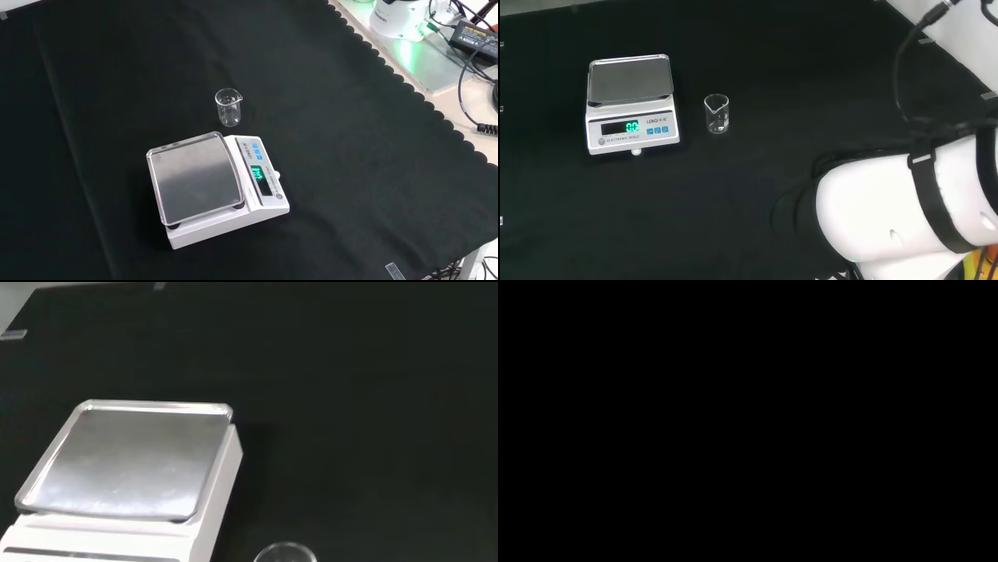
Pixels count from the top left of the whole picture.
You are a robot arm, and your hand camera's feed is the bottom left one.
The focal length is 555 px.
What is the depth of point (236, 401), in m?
0.73
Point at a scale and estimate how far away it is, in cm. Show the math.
Position in the image: (118, 521)
Edge pixels: (20, 488), (213, 548)
Apparent size = sqrt((213 - 20)^2 + (548 - 488)^2) = 202 px
Physical size ≈ 19.4 cm
Distance from the camera = focal length * physical size / apparent size = 555 * 19.4 / 202 = 53.3 cm
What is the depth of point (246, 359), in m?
0.79
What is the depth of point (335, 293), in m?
0.90
